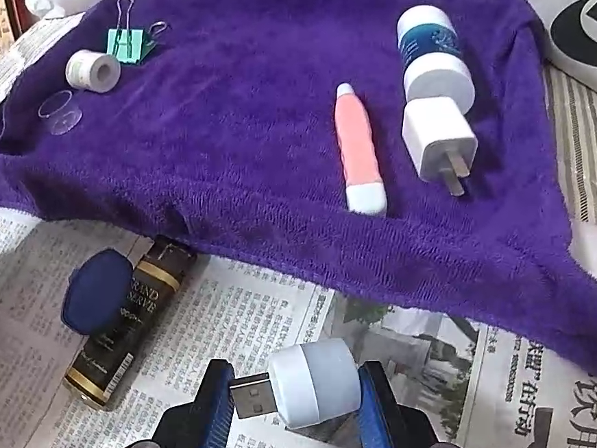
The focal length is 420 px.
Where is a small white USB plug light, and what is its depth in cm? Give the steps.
Position in the image: (312, 392)
Edges: (282, 350), (308, 426)
Span in the image = sqrt((308 - 282)^2 + (426 - 350)^2) = 80 px
Physical span ≈ 2.2 cm
Depth = focal length * physical span / span in the image = 420 * 2.2 / 80 = 11.6 cm
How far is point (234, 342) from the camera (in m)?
0.162
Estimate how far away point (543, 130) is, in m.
0.155
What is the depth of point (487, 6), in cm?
21.4
